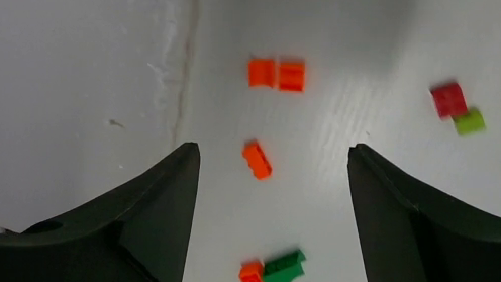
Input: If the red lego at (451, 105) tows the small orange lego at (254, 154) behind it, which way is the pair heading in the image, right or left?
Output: Right
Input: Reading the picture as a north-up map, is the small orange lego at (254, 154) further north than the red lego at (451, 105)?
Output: No
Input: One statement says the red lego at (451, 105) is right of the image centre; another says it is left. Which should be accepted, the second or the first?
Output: The first
